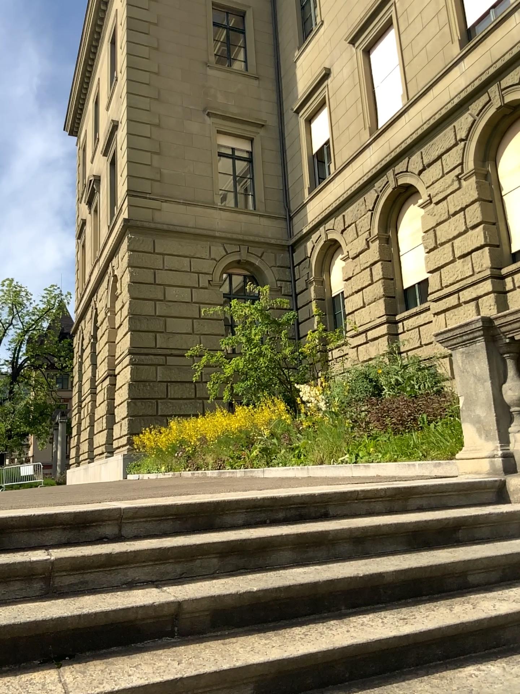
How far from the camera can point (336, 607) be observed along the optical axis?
228 cm

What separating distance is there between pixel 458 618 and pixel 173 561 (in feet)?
3.75

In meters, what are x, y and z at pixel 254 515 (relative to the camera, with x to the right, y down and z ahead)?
(-0.02, 0.88, 2.89)

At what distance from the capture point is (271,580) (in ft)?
7.44

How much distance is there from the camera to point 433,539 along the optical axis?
290 cm

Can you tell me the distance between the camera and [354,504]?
3.15 m

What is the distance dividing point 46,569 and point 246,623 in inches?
31.9

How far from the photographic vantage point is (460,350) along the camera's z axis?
13.7 ft

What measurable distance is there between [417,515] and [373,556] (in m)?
0.52

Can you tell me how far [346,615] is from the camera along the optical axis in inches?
86.6

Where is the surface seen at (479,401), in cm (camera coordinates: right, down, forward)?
(155, 43, 405)

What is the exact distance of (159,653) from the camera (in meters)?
1.85

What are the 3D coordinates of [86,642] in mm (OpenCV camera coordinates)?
(-583, 1025, 1954)

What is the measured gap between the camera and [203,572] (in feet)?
7.64

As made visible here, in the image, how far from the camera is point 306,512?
2.99 m
